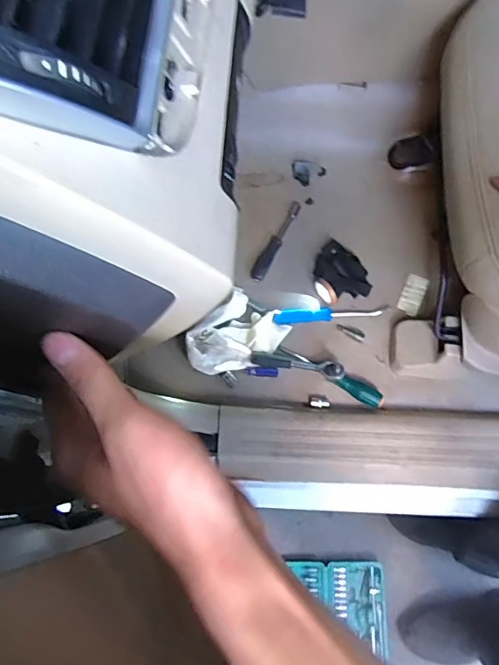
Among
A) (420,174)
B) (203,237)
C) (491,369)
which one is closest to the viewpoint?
(203,237)

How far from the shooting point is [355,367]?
833mm

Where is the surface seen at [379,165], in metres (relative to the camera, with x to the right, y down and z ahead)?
(0.248, -0.320, 0.933)

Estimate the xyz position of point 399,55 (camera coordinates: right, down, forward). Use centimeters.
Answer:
(25.9, -47.7, 83.9)

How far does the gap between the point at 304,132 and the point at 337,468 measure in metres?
0.600

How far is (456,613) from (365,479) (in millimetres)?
561

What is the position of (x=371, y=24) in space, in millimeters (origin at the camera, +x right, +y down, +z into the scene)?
(198, -501, 795)

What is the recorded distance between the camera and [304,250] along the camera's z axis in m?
0.900

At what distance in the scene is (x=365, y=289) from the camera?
2.767 feet

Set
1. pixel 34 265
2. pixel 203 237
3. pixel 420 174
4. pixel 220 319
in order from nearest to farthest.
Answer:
pixel 34 265 → pixel 203 237 → pixel 220 319 → pixel 420 174

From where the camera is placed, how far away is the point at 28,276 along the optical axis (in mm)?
182

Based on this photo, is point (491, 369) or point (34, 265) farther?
point (491, 369)

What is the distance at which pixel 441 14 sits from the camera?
765mm

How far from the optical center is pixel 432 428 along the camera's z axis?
778mm

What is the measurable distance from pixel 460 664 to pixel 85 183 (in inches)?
49.93

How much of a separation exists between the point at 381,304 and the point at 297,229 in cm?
20.8

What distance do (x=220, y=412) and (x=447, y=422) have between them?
0.366 metres

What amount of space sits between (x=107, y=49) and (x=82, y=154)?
0.045 metres

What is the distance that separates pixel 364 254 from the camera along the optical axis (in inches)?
35.51

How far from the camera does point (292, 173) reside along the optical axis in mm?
937

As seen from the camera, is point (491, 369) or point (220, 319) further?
point (220, 319)

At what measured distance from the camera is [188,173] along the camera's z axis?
0.215 meters

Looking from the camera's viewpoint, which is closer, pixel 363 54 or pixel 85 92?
pixel 85 92
